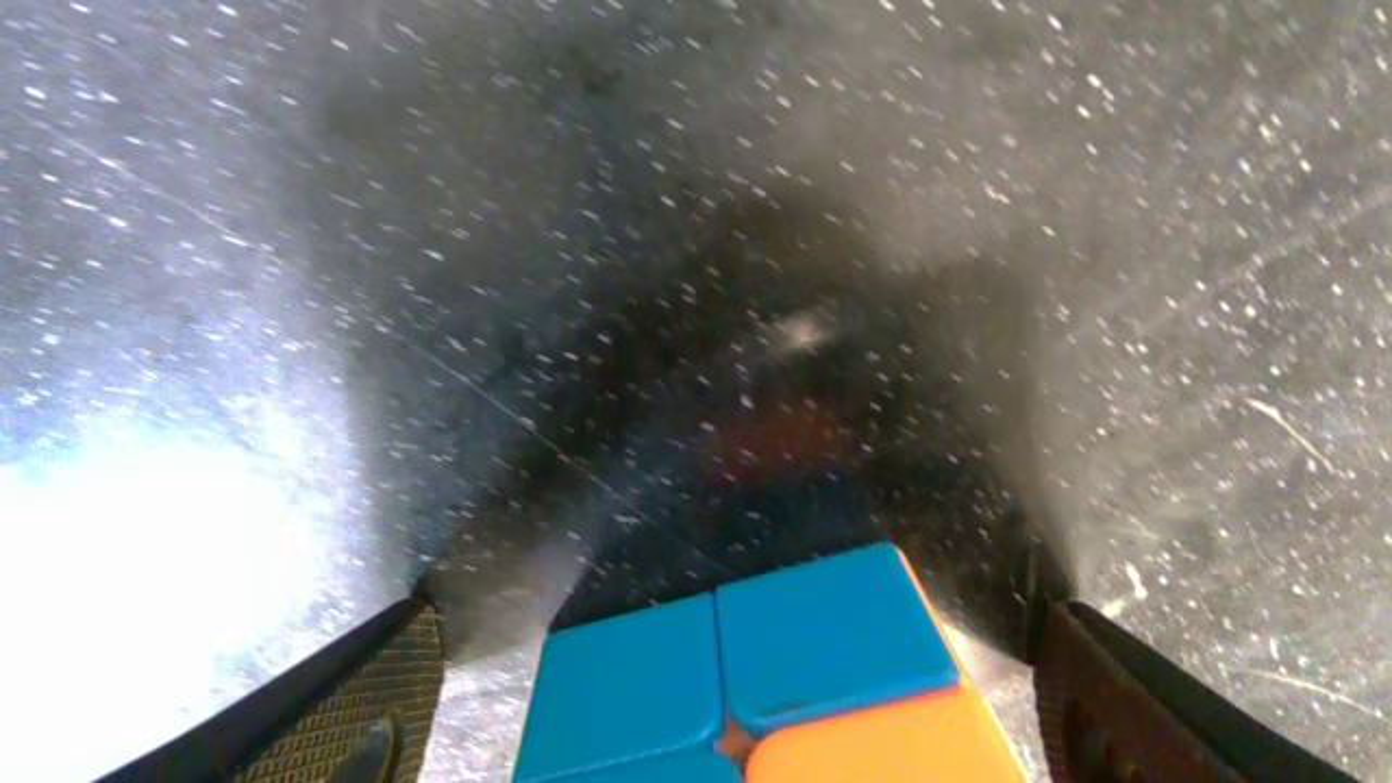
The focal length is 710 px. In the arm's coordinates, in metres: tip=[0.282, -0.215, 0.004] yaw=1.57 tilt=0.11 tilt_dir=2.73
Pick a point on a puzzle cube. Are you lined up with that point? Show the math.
Puzzle cube: at (760, 675)
Where the gripper would land: (694, 616)
Offset right in the image ≈ 0.007 m
Offset up in the image ≈ 0.006 m, ignoring height (the point only appears below the landing spot because of the viewpoint)
Image right, in the arm's axes = (cos(yaw), sin(yaw)) = (cos(1.57), sin(1.57)) = (0.001, 1.000)
Image up, in the arm's axes = (-sin(yaw), cos(yaw)) = (-1.000, 0.001)
Move = offset right * image right + offset up * image up = 0.007 * (0.001, 1.000) + 0.006 * (-1.000, 0.001) = (-0.006, 0.007) m
Target = tip + move = (0.282, -0.215) + (-0.006, 0.007) = (0.276, -0.208) m
Distance to move = sqrt((-0.006)^2 + 0.007^2) = 0.009 m
Lined up (within 0.02 m)? 0.009 < 0.02, so yes
